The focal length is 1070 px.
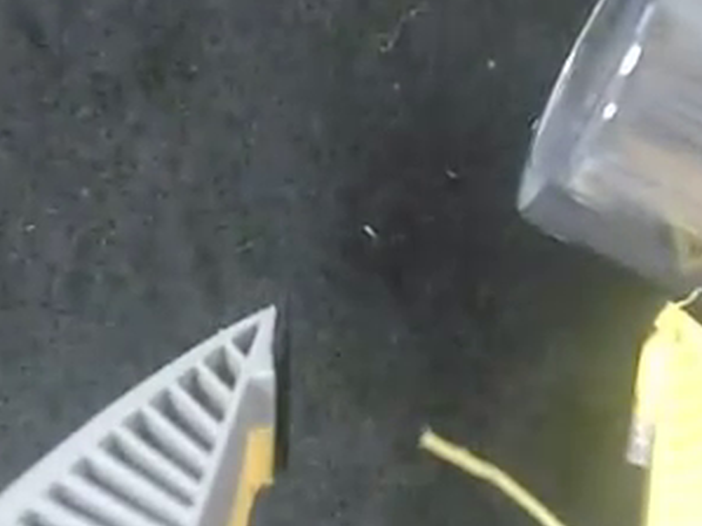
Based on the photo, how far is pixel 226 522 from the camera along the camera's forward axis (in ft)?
0.356

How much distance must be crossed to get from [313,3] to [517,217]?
0.043 m

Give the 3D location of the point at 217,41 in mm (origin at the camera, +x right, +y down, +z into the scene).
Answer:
(-20, -33, 156)

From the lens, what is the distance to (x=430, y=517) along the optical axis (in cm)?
15.8

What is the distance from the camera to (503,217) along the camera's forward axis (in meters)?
0.155

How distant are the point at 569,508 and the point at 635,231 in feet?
0.149

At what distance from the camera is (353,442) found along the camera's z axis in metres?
0.158

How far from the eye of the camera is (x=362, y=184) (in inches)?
6.13

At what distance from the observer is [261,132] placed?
156mm

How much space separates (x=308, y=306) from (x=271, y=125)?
0.027m

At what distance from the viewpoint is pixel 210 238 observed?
15.8 cm

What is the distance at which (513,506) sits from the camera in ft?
0.516

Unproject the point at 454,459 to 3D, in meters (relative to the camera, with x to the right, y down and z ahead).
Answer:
(0.015, 0.029, 0.157)

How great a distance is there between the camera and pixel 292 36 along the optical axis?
15.5 cm

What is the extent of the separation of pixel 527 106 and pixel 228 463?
7.2 centimetres

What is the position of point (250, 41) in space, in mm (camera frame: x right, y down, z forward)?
(-15, -33, 156)

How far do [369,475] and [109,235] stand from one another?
52 millimetres

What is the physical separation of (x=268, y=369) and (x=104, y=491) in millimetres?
24
